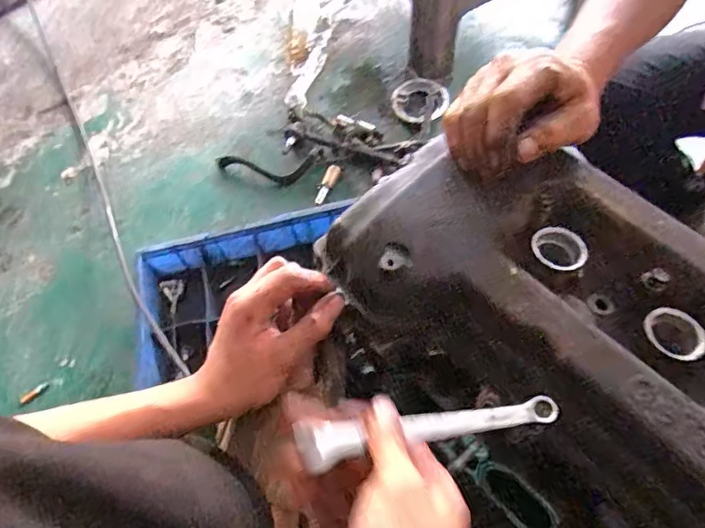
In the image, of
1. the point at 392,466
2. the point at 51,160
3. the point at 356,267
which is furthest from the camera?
the point at 51,160

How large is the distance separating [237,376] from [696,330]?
30.1 cm

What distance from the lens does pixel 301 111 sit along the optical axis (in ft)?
4.032

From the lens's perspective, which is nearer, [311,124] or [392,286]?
[392,286]

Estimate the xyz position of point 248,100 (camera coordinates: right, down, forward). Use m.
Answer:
(-0.243, -0.382, 1.280)

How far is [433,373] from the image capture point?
0.394 meters

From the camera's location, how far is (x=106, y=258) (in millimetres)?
1107

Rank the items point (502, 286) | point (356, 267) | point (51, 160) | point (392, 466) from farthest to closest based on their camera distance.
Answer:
point (51, 160) > point (356, 267) > point (502, 286) > point (392, 466)

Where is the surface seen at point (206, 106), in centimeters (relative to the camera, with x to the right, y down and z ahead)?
(-34.3, -37.2, 128.8)

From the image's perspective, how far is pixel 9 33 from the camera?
1.423 metres

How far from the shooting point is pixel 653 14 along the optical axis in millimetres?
440

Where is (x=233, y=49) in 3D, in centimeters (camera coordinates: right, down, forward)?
(-30.1, -54.0, 137.8)

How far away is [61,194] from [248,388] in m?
1.021

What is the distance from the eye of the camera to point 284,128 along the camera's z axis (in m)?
1.210

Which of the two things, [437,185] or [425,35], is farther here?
[425,35]

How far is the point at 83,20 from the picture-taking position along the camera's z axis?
1.427 meters

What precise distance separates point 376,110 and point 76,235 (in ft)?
2.307

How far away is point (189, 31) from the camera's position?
140.2 centimetres

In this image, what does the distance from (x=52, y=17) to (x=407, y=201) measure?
1.433 metres

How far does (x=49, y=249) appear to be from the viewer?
3.744 feet

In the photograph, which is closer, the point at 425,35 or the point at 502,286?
the point at 502,286

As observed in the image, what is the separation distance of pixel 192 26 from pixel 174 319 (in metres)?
0.847

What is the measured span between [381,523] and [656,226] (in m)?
0.269
